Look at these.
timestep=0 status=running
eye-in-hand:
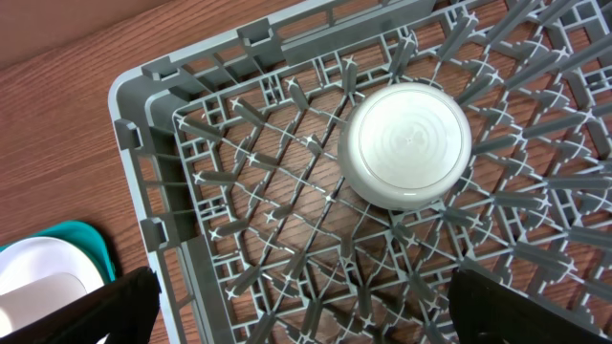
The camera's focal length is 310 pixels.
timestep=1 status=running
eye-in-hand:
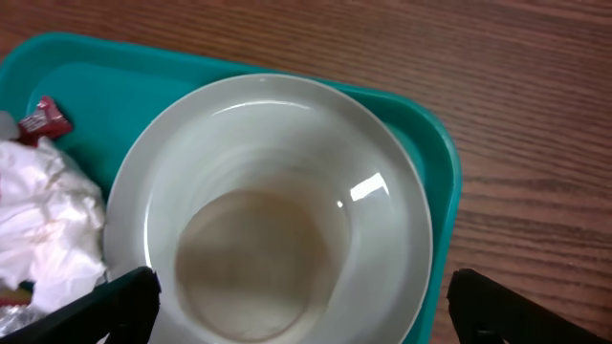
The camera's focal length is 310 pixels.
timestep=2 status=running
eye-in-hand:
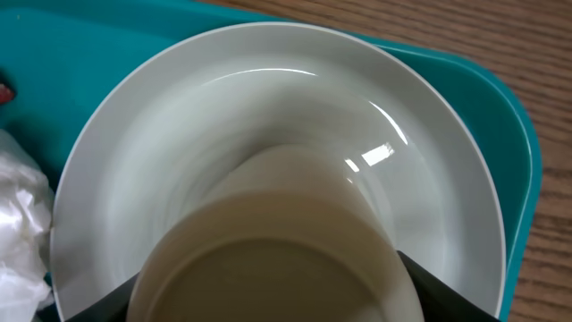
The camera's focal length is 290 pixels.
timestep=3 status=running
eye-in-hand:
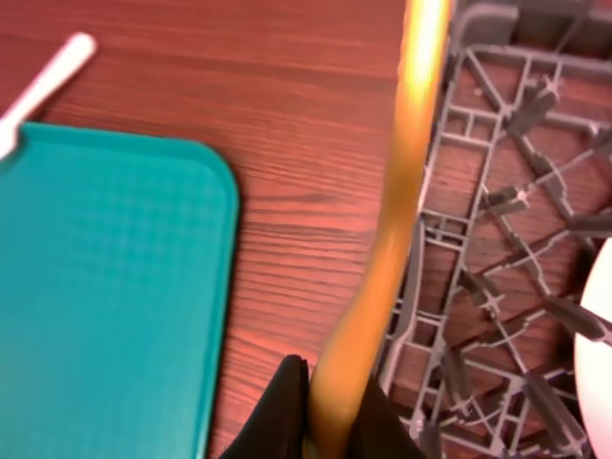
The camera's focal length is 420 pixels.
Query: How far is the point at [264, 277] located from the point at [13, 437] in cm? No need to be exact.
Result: ~29 centimetres
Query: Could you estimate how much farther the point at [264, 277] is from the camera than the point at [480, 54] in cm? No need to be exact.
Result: ~6 centimetres
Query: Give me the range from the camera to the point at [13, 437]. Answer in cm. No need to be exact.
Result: ~39 centimetres
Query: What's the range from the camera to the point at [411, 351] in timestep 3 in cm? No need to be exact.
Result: ~29 centimetres
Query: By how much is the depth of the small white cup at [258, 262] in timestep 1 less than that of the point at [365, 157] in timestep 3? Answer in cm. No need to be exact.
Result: 12 centimetres
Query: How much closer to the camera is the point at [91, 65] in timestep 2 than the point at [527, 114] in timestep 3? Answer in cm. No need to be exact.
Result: 8 centimetres
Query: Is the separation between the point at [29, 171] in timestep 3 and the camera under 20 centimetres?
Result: no
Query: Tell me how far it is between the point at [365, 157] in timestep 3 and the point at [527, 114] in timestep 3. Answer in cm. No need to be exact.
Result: ~11 centimetres
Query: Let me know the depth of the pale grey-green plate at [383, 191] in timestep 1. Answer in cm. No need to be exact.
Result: ~18 centimetres
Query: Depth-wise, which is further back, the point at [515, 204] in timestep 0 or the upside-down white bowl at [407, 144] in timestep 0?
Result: the point at [515, 204] in timestep 0
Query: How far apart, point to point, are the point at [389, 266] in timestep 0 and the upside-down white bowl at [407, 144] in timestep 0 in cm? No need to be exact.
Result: ~14 centimetres
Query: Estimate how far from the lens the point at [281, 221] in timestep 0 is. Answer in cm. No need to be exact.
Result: ~35 centimetres
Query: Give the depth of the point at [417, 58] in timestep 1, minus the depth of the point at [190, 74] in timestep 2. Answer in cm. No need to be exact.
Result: 6 centimetres
